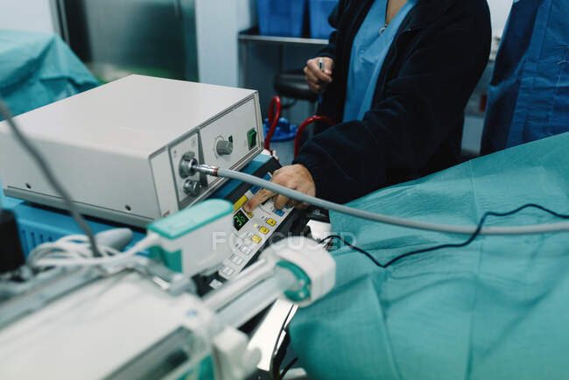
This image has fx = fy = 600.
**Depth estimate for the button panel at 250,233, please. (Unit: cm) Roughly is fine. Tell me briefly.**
The button panel at 250,233 sits 101 centimetres from the camera.

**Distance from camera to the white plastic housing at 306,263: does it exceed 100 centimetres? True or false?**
false

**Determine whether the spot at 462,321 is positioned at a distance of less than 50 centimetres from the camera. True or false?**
false

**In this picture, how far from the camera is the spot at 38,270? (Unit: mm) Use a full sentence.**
Looking through the camera, the spot at 38,270 is about 710 millimetres away.

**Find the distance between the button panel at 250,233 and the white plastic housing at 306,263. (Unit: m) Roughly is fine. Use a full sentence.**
The vector from the button panel at 250,233 to the white plastic housing at 306,263 has a length of 0.28 metres.

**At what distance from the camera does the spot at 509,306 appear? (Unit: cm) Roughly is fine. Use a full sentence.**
The camera is separated from the spot at 509,306 by 78 centimetres.

